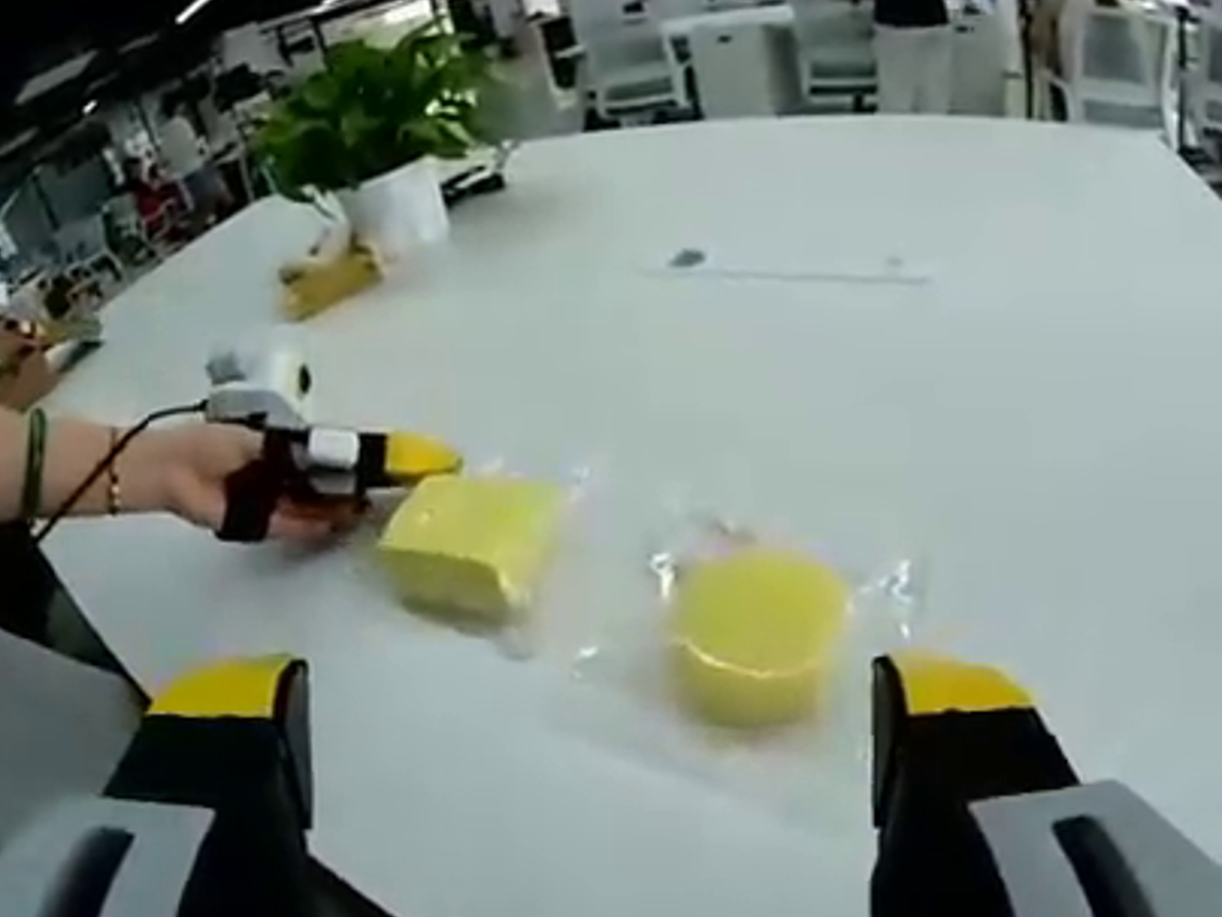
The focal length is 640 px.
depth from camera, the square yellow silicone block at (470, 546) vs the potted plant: closer
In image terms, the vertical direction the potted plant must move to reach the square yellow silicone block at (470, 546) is down.
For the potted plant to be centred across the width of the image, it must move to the right.
